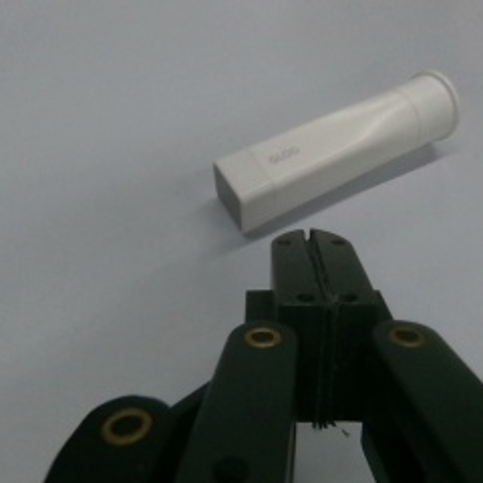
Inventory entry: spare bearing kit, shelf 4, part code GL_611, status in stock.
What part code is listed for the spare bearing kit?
The part code listed is GL_611.
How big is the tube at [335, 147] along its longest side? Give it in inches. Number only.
3.6
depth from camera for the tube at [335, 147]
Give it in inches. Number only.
5.7
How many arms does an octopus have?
Eight arms
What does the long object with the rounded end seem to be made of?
It seems to be made of plastic.
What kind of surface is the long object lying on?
A plain, pale grey or white surface
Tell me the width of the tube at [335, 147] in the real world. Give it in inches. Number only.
0.9
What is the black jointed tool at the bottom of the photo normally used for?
It is normally used for gripping and picking things up.
